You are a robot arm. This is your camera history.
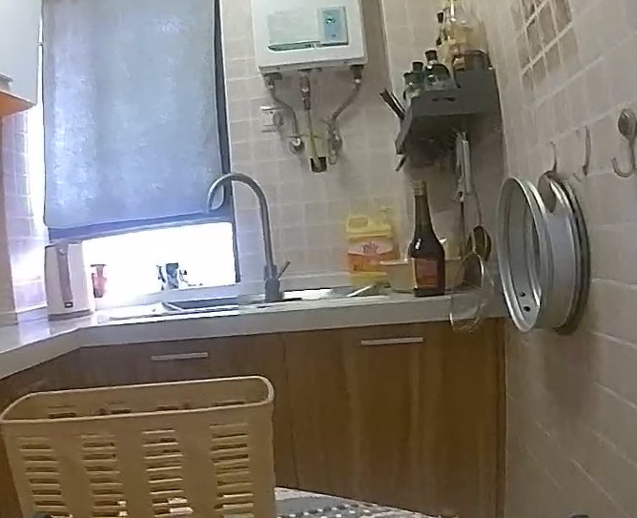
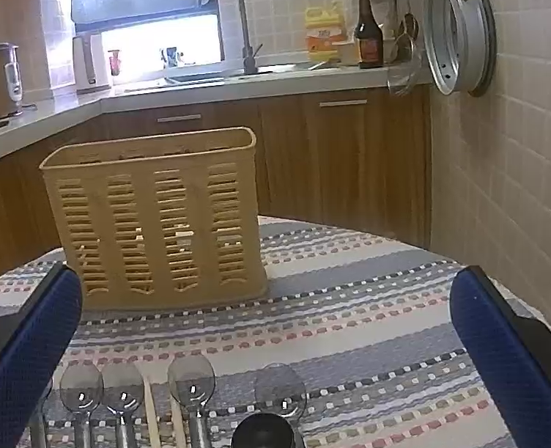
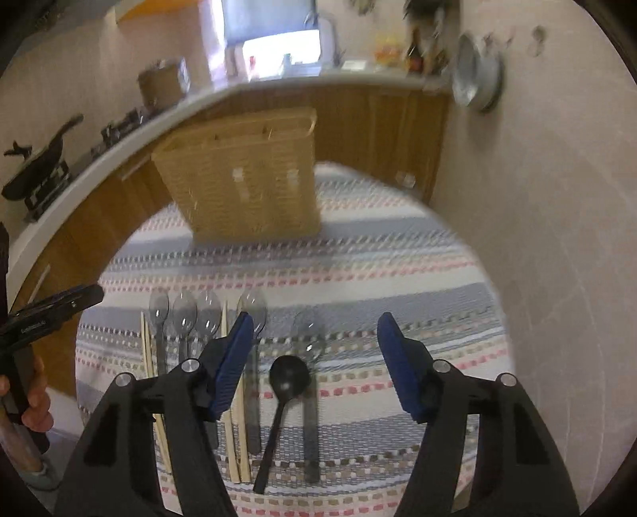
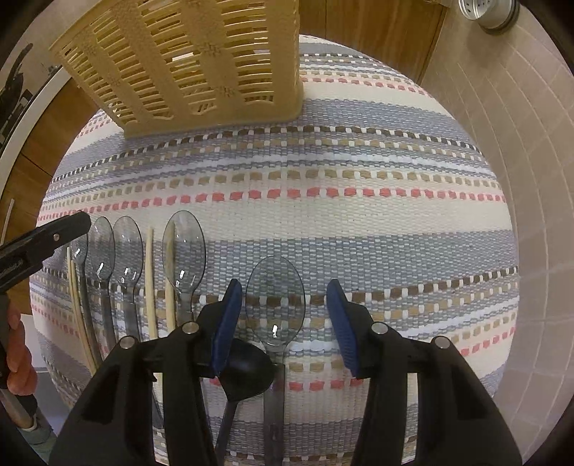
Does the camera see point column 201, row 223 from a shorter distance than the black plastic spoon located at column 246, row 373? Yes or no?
no

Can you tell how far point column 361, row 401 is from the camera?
11 cm

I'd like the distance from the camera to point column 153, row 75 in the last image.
10 cm

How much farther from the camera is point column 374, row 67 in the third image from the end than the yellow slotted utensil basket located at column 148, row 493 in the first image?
93 cm

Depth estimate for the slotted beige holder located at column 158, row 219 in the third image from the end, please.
37 cm

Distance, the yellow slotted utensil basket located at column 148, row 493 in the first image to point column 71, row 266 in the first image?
150 cm

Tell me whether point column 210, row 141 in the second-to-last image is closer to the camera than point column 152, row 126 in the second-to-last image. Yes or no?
yes

